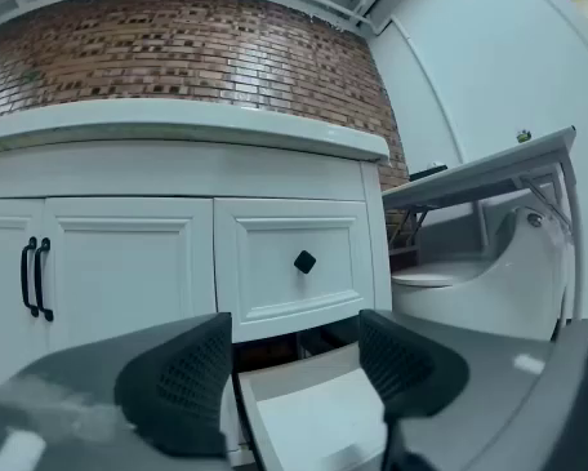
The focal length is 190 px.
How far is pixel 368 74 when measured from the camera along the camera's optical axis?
98.1 cm

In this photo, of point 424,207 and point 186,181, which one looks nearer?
point 186,181

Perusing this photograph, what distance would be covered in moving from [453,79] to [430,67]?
172 mm

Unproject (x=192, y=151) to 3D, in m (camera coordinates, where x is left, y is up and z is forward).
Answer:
(0.155, 0.125, 0.259)

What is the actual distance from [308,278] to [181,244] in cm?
20.8

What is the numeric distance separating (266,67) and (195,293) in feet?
3.248

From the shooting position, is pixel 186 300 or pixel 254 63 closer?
pixel 186 300

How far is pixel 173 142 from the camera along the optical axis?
0.247 m

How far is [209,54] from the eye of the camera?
0.622 m

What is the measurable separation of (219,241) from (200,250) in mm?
31

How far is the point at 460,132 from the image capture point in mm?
713

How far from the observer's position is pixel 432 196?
516 millimetres

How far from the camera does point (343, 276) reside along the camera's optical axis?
0.357 meters

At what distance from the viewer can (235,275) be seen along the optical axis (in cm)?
28.4

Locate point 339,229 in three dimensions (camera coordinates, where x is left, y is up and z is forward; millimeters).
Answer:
(-85, 11, 357)

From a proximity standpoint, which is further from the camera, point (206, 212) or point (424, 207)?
point (424, 207)

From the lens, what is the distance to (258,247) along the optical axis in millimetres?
300
